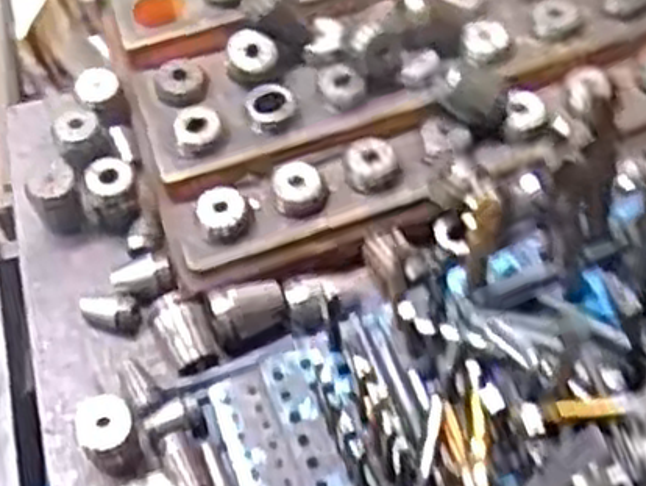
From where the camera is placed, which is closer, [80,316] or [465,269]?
[465,269]

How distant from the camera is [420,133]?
64.3 centimetres

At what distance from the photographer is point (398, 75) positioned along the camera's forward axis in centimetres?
65.1

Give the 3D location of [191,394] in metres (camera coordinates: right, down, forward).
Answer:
(-0.072, 0.082, 0.603)

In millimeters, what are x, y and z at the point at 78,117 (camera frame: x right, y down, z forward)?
(-153, -78, 685)

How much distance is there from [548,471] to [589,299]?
0.407 ft

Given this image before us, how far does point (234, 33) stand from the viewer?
0.668 meters

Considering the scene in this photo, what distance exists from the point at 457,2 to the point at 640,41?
4.43 inches

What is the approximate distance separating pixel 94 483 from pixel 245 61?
0.854 feet

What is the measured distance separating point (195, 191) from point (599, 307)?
0.239m

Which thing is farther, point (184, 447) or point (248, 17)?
point (248, 17)

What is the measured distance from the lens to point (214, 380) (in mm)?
606

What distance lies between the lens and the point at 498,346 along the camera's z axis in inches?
21.84

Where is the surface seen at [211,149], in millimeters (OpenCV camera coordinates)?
(-66, -55, 648)

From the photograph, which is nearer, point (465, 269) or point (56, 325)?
point (465, 269)

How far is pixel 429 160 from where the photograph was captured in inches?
25.02

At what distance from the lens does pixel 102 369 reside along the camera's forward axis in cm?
62.1

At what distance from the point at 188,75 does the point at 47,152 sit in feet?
0.345

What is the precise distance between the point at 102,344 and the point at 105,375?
1.02 inches

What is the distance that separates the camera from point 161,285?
64.1 centimetres

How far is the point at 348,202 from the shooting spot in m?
0.634
